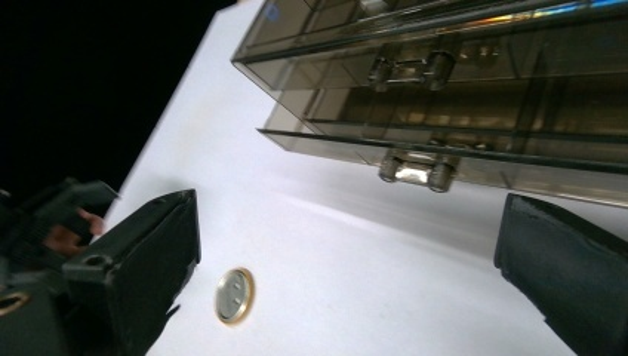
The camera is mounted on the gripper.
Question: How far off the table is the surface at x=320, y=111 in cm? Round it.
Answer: 4

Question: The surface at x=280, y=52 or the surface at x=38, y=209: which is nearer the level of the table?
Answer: surface at x=280, y=52

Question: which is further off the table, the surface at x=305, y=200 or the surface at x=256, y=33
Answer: surface at x=256, y=33

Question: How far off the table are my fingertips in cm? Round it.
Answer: 9

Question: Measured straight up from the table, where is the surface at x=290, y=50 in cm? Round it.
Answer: 10

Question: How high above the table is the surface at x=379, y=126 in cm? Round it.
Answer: 2

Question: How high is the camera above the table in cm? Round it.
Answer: 18

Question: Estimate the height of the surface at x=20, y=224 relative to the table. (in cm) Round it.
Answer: 13

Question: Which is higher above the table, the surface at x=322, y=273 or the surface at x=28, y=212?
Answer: surface at x=28, y=212

